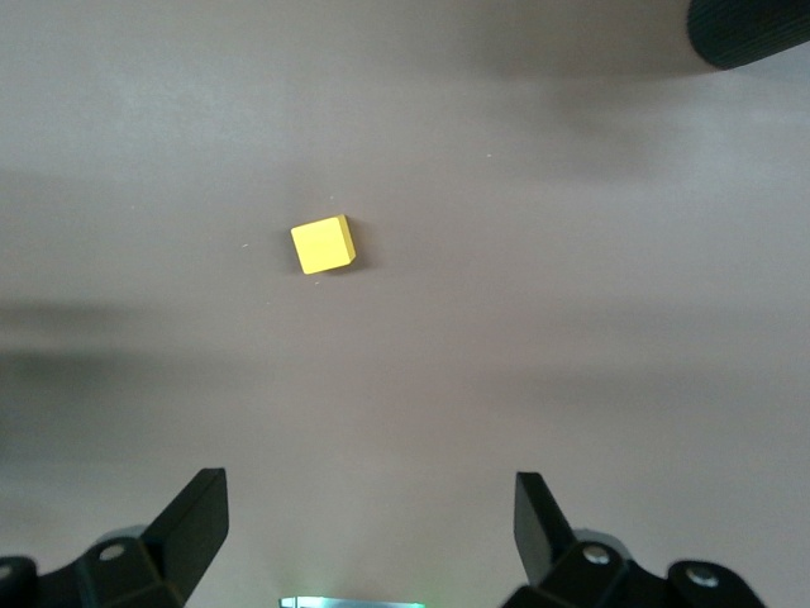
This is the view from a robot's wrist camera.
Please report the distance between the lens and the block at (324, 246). ~49.3 cm
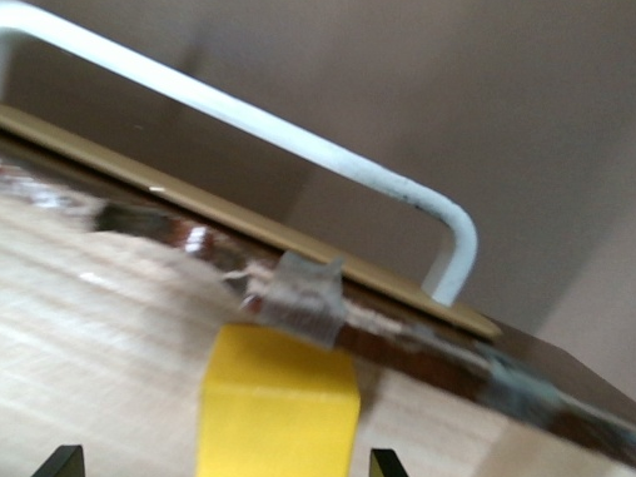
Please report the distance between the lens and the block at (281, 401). ~16.7 cm
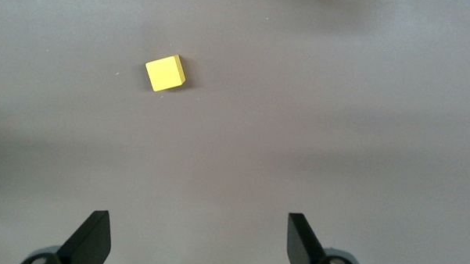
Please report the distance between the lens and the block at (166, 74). ~49.5 cm
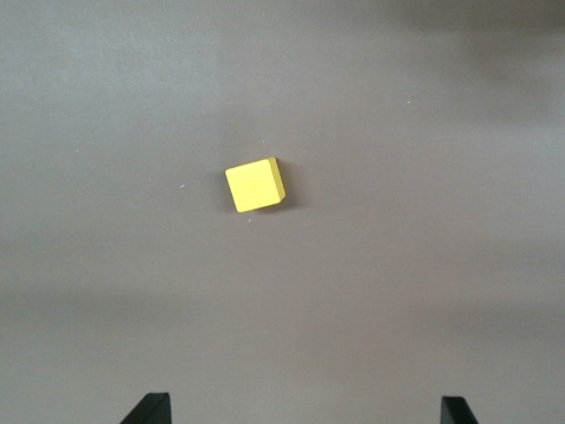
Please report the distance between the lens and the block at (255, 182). ~49.6 cm
